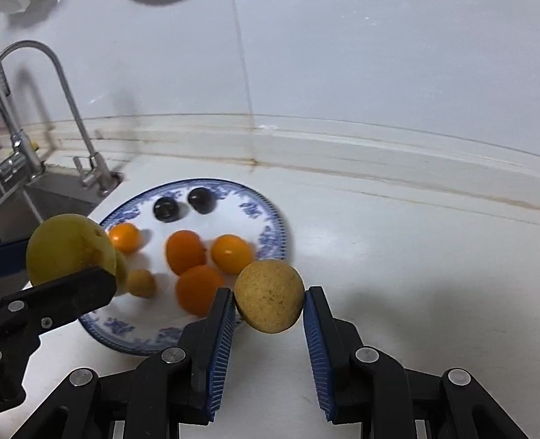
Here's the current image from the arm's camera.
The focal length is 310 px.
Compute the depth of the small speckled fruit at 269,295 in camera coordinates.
~4.4 inches.
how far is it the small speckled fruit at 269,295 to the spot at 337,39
~10.6 inches.
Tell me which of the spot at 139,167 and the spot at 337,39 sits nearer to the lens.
The spot at 337,39.
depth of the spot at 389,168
~13.1 inches.
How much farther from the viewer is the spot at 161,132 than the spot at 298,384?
~9.3 inches.
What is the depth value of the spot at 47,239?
~4.7 inches.
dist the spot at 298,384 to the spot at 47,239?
~6.9 inches.
